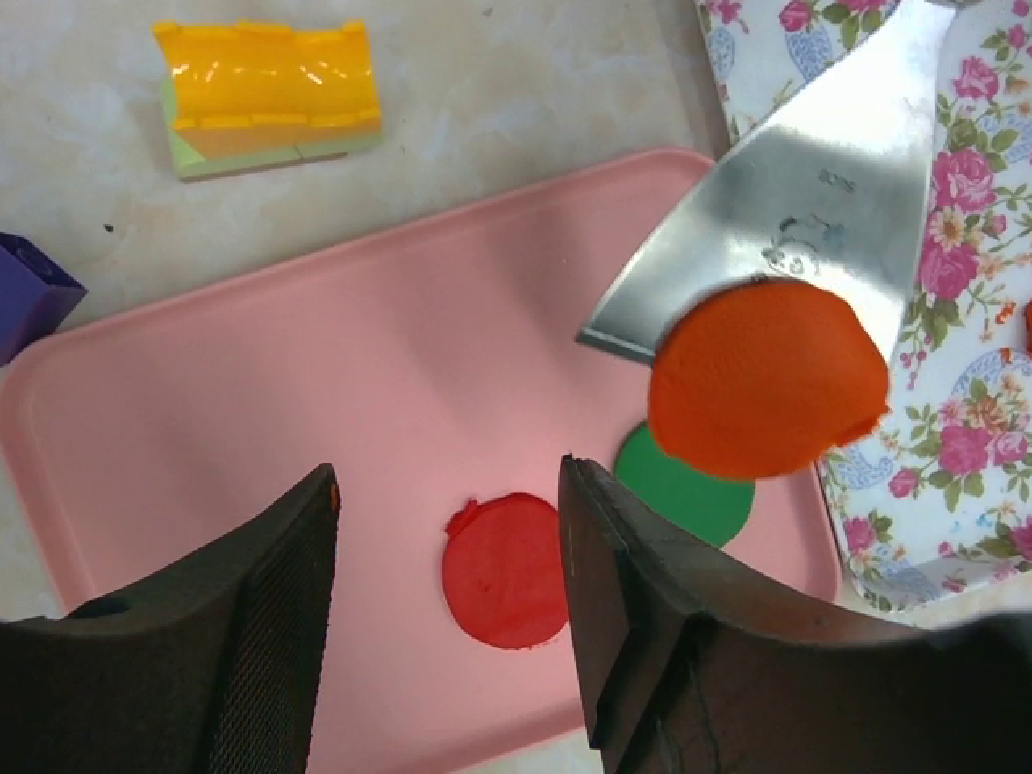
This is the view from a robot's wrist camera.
- With x growing to the right, is centre_x minus the ragged orange-red dough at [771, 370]'s x greater than zero?
= no
- Where should a highlight box go to cover the ragged orange-red dough, left or right?
= right
